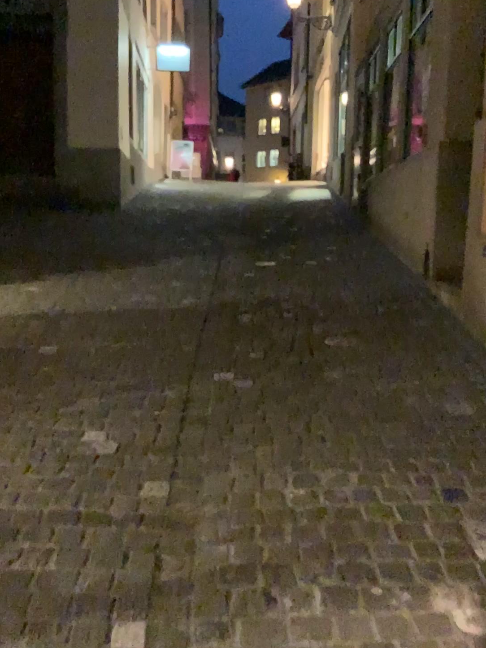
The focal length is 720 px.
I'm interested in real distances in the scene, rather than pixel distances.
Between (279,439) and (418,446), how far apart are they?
1.77 ft

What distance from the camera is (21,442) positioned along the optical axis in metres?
2.80

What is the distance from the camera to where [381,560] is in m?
2.06

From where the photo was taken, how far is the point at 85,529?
7.31 ft

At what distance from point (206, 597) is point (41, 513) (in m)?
0.68

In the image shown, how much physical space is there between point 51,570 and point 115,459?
0.71m

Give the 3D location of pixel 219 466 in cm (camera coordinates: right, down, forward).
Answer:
(-9, 53, 267)

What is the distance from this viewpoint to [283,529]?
2.23 m

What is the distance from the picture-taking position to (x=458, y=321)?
178 inches

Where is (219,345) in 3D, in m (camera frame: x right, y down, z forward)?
(-0.13, 0.12, 4.08)

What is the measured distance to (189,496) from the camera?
245 cm

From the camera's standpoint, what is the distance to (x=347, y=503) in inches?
93.6

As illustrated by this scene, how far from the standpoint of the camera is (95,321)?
4491 millimetres

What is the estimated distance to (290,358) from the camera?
151 inches

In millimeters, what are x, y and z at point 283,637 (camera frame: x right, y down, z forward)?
(100, 774, 1760)
